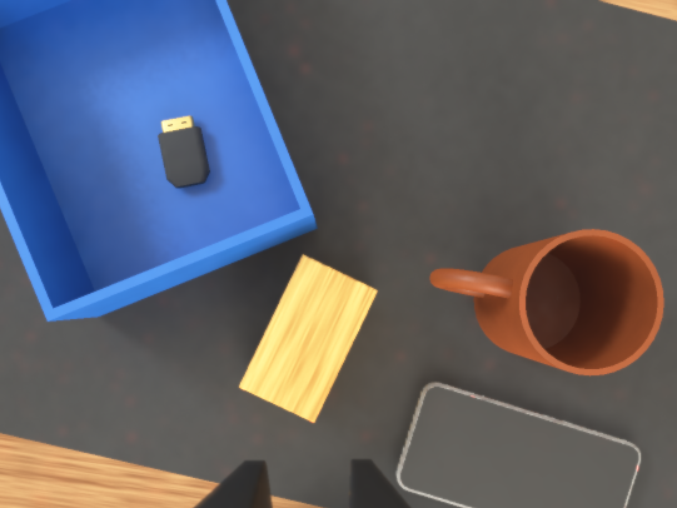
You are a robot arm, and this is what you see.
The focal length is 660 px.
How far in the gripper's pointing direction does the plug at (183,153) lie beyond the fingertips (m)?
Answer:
0.312 metres
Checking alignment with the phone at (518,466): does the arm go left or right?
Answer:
right
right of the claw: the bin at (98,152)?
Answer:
no
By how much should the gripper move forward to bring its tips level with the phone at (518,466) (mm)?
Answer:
219 millimetres
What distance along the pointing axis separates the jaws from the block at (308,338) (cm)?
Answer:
22.4 centimetres
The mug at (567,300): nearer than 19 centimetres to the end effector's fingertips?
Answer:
no
